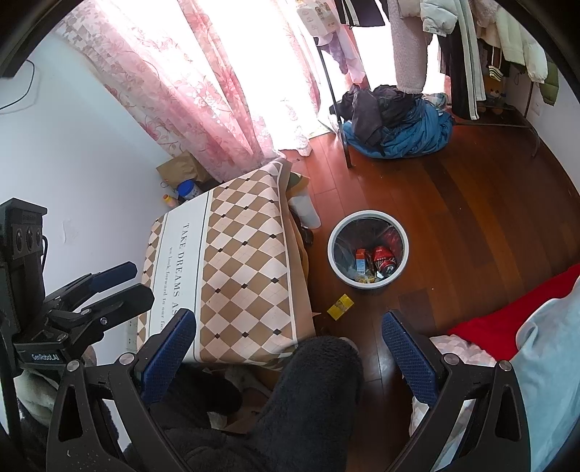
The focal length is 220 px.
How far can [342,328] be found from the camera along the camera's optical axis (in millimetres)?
810

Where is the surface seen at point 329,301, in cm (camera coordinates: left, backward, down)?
(-16.9, -87.8, 21.5)

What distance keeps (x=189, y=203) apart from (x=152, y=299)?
74.7 cm

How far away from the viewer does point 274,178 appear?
70.2cm

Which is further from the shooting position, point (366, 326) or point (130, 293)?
point (366, 326)

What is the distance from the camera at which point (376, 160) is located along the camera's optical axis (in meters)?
1.079

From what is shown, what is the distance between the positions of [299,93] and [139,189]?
1.082 metres

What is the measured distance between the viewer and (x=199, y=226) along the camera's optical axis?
2.305ft

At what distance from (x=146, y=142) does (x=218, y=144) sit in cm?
53.4

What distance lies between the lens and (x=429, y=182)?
909mm

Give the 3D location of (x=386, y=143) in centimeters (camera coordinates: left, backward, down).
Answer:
(-47.8, -92.1, -49.8)

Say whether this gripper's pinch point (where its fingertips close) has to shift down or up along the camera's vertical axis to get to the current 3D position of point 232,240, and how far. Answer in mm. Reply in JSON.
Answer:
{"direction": "up", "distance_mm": 56}

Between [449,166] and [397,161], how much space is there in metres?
0.298

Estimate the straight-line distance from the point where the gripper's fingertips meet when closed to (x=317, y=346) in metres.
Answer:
0.287

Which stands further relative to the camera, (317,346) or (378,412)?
(378,412)

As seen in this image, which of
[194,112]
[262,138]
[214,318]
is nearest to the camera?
[214,318]

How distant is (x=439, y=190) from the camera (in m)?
0.871

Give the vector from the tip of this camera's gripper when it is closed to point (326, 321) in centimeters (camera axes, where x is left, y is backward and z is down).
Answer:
(-15.2, -71.5, 25.6)

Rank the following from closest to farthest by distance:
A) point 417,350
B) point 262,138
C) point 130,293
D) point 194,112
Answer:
point 417,350, point 130,293, point 194,112, point 262,138

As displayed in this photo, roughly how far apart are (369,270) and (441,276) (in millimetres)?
308

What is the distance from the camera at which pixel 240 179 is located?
72.1 cm

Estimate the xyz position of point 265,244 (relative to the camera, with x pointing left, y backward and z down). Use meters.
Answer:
(0.055, -0.565, -0.008)

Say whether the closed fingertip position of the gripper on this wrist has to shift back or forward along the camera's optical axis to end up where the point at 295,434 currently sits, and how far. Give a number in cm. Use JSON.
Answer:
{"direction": "forward", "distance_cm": 13.7}

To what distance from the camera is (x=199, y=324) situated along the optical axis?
0.541 meters

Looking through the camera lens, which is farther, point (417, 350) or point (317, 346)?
point (317, 346)

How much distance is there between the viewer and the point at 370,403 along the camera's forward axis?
25.12 inches

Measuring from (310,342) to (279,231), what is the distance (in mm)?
301
